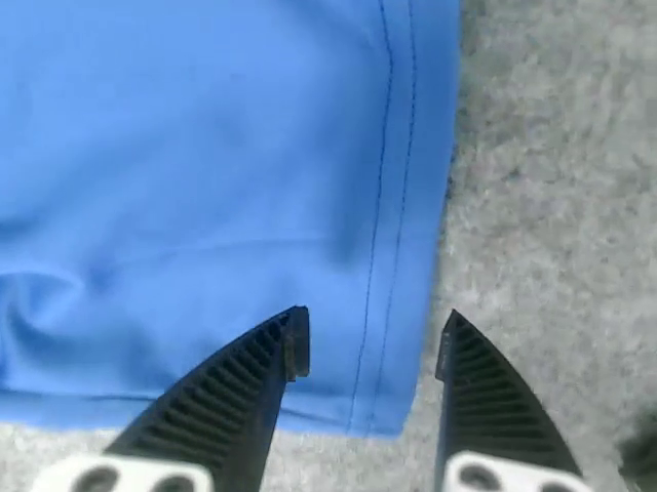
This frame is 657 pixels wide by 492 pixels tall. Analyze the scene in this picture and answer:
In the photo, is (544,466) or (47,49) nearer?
(544,466)

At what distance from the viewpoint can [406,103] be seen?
12.3 cm

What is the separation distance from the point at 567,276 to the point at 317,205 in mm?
81

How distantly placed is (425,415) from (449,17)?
0.136 metres

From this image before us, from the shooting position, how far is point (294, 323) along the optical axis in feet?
0.396

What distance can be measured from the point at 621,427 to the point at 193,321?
6.48 inches

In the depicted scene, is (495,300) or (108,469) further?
(495,300)

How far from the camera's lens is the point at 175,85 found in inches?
4.90

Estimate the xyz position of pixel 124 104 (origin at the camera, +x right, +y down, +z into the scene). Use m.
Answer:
(-0.058, -0.039, 0.127)

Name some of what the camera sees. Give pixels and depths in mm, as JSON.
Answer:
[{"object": "long-folded blue fabric shirt", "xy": [205, 154], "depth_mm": 133}]

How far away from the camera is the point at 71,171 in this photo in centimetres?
13.6

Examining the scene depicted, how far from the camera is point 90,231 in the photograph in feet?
0.474

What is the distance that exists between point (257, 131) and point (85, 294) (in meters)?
0.081

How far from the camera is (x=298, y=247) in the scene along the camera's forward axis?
5.71 inches

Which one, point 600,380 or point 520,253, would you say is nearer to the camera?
point 520,253

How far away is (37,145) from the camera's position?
0.436 feet

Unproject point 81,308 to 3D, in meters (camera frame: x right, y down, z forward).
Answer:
(-0.087, 0.021, 0.156)

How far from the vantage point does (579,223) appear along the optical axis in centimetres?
13.7
